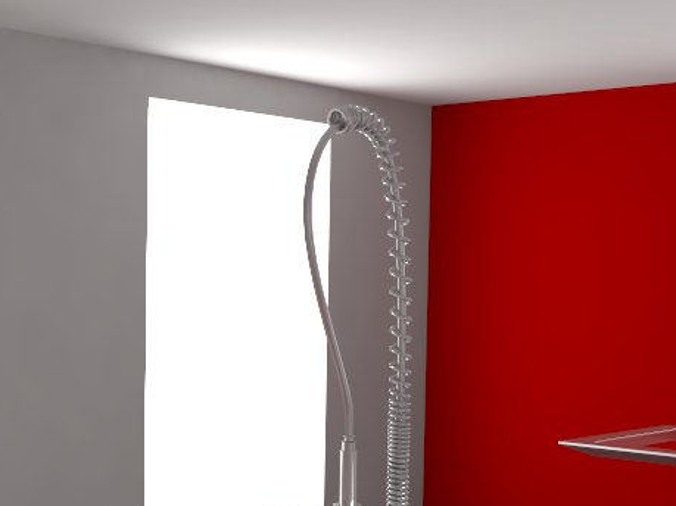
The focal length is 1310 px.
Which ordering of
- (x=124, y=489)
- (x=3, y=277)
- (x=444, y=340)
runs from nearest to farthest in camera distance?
(x=3, y=277), (x=124, y=489), (x=444, y=340)

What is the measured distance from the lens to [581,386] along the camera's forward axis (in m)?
7.15

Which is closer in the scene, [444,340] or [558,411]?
[558,411]

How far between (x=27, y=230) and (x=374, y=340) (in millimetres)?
2457

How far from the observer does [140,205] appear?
20.3 ft

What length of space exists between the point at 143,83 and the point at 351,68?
1048 millimetres

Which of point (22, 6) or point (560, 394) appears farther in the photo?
point (560, 394)

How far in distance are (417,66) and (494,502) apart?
2608 mm

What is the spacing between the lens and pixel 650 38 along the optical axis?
567 cm

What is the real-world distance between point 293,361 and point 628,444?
3115 mm

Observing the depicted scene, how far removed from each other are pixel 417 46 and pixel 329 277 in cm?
169

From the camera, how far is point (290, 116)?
22.8 ft

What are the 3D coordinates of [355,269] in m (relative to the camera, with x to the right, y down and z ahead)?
(0.10, 0.10, 7.36)

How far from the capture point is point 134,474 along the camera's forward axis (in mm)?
6140

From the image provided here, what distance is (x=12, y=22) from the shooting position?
18.1 ft

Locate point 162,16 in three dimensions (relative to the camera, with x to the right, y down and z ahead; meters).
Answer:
(-0.71, -0.95, 5.35)

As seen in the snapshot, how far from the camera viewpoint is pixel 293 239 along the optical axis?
7362 mm

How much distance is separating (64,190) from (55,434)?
1.10m

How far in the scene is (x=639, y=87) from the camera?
6986 millimetres

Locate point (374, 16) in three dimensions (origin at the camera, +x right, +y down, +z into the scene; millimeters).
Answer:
(145, -936, 5291)

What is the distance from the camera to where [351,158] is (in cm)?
733

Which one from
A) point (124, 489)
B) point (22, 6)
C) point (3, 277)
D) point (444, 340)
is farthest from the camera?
point (444, 340)

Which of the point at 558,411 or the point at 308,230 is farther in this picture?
the point at 558,411
